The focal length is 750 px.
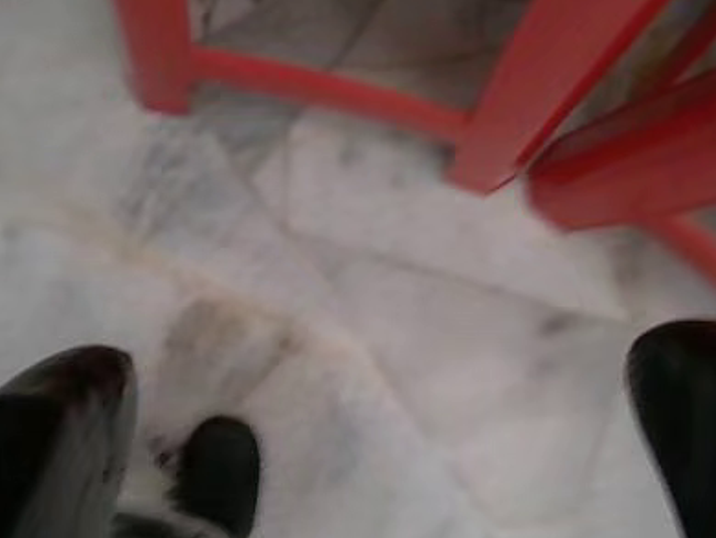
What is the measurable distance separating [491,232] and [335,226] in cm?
13.5

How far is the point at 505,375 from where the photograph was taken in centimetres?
66.1

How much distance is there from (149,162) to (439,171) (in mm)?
249

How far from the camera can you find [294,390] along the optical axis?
0.64m

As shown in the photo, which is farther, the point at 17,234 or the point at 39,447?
the point at 17,234

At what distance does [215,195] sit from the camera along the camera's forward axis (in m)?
0.64

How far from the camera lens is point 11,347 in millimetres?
617

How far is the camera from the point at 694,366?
88 millimetres

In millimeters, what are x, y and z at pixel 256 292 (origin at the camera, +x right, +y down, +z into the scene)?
(-89, 22, 642)

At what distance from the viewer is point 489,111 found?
50.9 centimetres

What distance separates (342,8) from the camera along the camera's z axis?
65.8 cm

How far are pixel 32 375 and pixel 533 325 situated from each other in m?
0.62

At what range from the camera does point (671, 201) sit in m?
0.51

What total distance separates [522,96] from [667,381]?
0.40 m

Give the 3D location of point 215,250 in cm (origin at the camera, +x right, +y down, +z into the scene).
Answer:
(-12.3, -1.5, 64.0)

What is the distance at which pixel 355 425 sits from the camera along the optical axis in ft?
2.12

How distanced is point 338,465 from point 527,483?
0.17 m

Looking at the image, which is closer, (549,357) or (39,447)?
(39,447)

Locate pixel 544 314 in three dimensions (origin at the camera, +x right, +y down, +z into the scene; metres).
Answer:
(0.160, 0.042, 0.666)

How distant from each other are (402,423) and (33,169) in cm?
38.7
